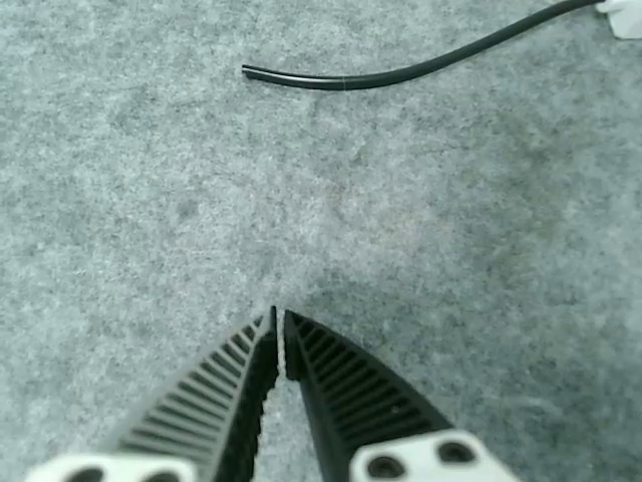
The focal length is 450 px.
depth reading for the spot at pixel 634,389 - 14.4 cm.
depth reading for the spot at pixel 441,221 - 15.4 cm.
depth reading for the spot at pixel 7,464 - 14.6 cm.
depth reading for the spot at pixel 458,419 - 14.4 cm.
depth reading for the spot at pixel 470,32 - 16.5 cm.
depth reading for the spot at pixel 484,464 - 7.1 cm.
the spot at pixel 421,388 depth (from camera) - 14.6 cm.
